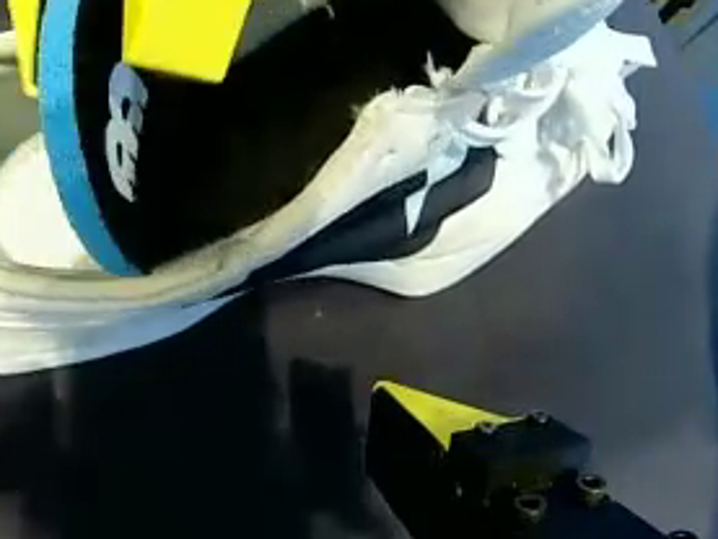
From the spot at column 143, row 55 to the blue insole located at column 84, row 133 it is 17 millimeters.
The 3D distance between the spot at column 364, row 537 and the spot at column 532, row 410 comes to 86 millimeters.
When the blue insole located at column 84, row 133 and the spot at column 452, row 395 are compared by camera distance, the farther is the spot at column 452, row 395.
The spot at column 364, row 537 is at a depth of 191 millimeters.
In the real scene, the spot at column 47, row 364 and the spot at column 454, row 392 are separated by 150 millimeters, point to point.
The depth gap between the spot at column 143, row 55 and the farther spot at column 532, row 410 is 142 millimeters.
